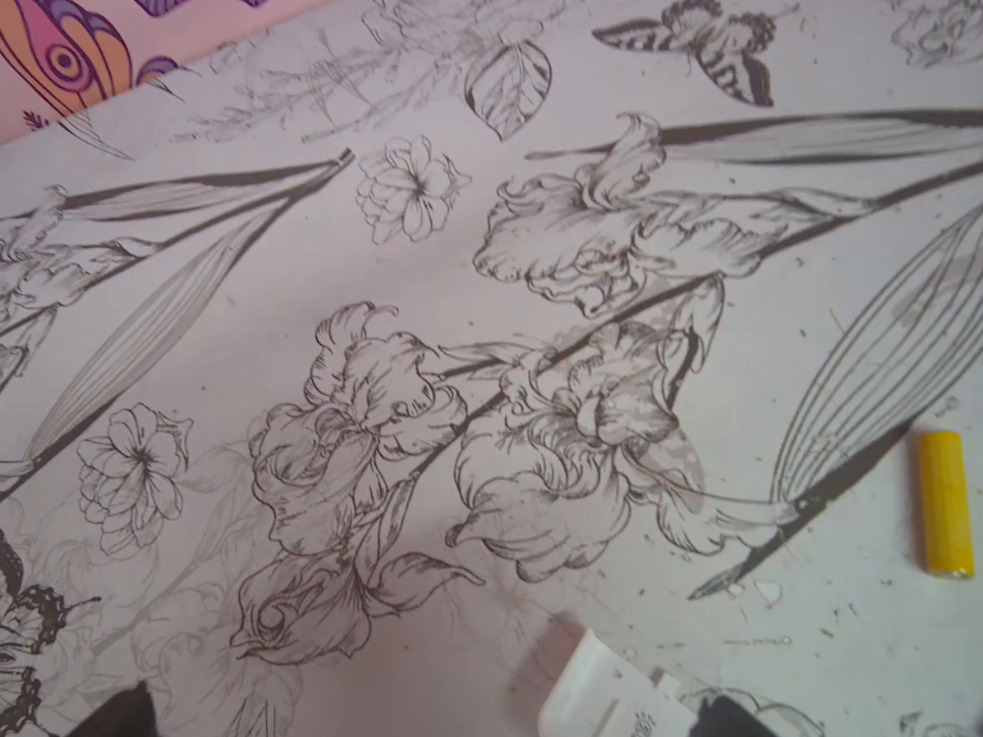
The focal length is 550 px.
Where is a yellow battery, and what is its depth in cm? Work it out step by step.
Location: (946, 508)
Edges: (941, 431), (950, 576)
Apparent size = sqrt((950 - 941)**2 + (576 - 431)**2) = 145 px
True size ~ 4.2 cm
Depth = focal length * true size / apparent size = 550 * 4.2 / 145 = 15.9 cm
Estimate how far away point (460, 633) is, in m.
0.188
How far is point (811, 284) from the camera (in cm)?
21.4
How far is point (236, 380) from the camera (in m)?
0.248
